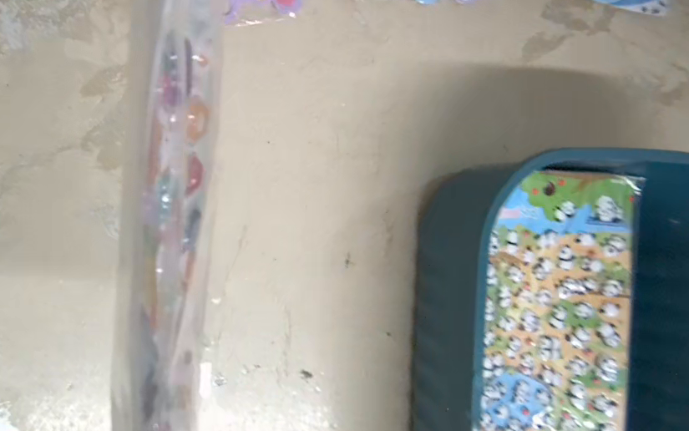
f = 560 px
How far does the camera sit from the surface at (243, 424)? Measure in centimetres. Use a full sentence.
In camera coordinates, the surface at (243, 424) has a depth of 33.4 cm.
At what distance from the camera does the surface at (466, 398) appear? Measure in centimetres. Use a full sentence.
In this image, the depth of the surface at (466, 398) is roughly 32.4 cm.
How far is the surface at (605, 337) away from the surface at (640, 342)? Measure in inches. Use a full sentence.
Measured in 3D, the distance from the surface at (605, 337) to the surface at (640, 342) is 1.2 in.
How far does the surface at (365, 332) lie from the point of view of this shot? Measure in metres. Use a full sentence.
Along the camera's viewing axis, the surface at (365, 332) is 0.364 m out.
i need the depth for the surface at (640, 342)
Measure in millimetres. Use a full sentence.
From the lens, the surface at (640, 342) is about 424 mm away.
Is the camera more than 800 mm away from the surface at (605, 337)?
no
